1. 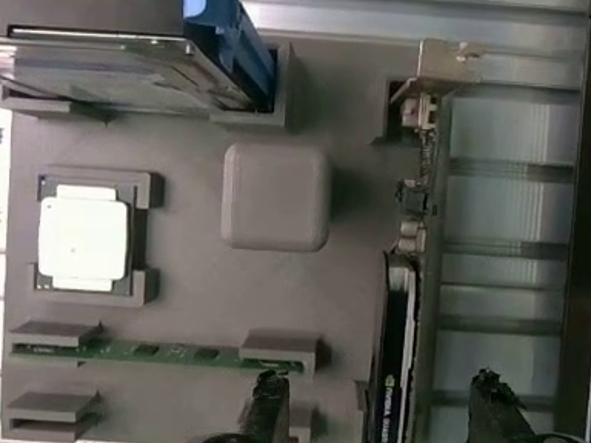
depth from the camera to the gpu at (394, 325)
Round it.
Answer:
23 cm
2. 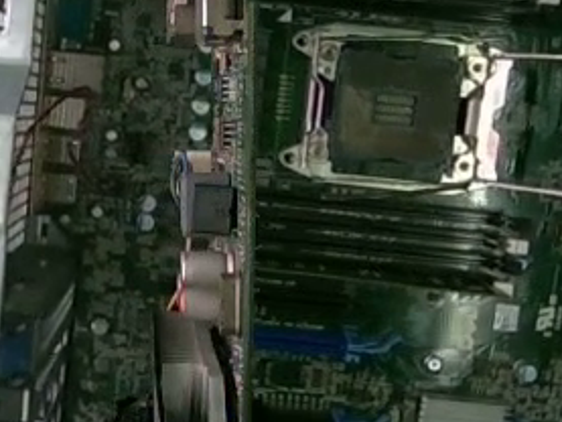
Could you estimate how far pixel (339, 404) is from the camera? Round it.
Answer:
41 cm
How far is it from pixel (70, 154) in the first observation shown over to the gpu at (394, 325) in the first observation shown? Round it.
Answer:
19 cm
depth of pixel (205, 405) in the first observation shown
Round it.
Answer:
31 cm
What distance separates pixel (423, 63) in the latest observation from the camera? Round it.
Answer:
39 cm
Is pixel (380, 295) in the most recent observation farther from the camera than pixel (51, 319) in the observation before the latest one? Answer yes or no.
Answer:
Yes
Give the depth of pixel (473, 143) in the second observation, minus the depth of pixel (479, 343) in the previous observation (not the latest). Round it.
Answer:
9 cm
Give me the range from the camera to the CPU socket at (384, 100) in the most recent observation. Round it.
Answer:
39 cm
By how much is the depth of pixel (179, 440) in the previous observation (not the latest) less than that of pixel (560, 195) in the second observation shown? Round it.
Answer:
8 cm
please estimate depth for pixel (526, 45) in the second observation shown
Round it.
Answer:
39 cm
